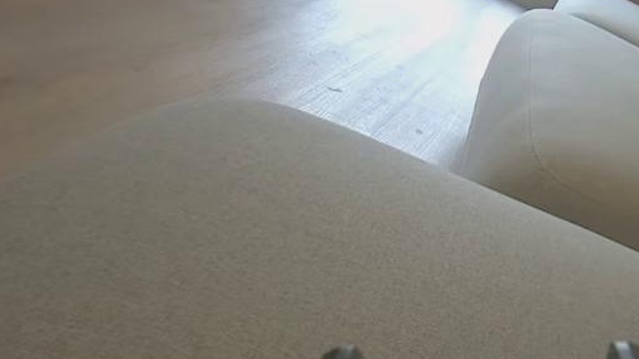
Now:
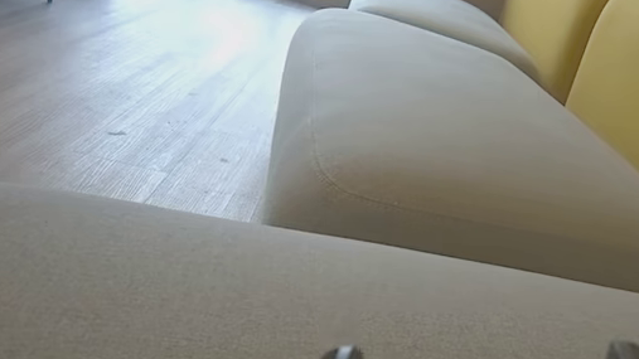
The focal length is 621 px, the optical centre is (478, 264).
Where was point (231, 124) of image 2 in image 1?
[429, 98]
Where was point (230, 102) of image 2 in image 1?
[430, 79]
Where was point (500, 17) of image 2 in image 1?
out of view
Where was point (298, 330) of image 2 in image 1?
[540, 282]
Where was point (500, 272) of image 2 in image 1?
out of view
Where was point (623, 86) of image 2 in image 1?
out of view
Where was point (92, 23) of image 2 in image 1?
out of view
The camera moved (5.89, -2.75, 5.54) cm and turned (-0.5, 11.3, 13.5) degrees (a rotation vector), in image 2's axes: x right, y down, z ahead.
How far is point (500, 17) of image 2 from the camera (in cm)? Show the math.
In image 1: out of view, so can't triangulate
Estimated depth ≈ 235.1 cm
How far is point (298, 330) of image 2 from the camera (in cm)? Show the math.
In image 1: (540, 282)
Lens distortion: small
With the camera's turn undone = (540, 282) rotated by (0.5, -11.3, -13.5) degrees = (420, 276)
Disparity in x = 420 - 298 = 122 px
Pixels from centre = 420 - 478 = -58 px
Depth = (focal length * move right - pixels from centre * move ahead) / disparity = (621 * 5.89 - (-58) * 5.54) / 122 = (3657.69 - (-321.32)) / 122 = 3979.01 / 122 = 32.6 cm
